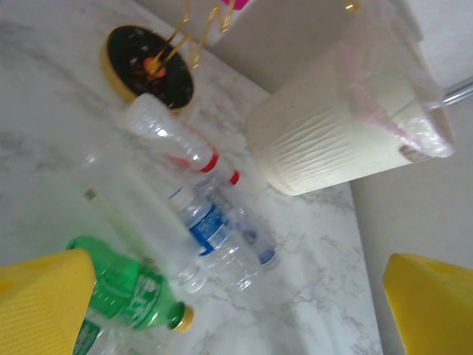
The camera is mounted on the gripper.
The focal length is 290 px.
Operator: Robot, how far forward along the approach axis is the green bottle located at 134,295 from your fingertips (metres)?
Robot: 0.12 m
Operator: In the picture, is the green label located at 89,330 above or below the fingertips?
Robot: below
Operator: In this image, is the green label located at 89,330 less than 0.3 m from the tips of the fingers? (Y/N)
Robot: Y
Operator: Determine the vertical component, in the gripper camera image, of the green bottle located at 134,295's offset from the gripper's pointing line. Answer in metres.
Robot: down 0.17 m
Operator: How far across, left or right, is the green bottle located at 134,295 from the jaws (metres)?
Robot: left 0.10 m
